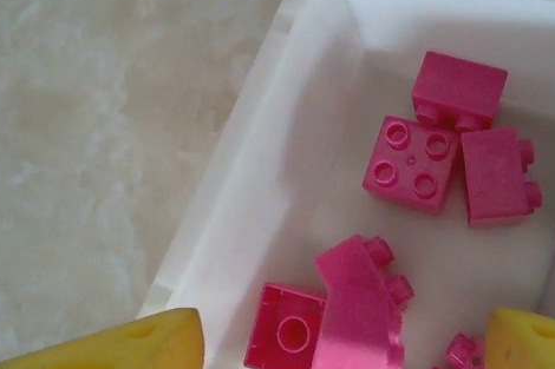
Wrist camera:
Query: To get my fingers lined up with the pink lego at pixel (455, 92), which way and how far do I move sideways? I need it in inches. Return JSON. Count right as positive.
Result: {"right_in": 1.6}
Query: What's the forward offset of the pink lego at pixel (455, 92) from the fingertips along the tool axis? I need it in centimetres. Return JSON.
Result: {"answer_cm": 9.6}
